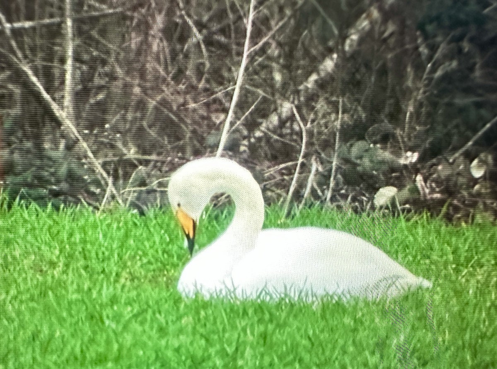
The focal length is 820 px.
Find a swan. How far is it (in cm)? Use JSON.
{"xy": [273, 247], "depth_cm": 249.4}
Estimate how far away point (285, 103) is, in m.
2.418
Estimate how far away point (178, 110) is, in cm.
240.3
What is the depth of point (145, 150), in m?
2.398
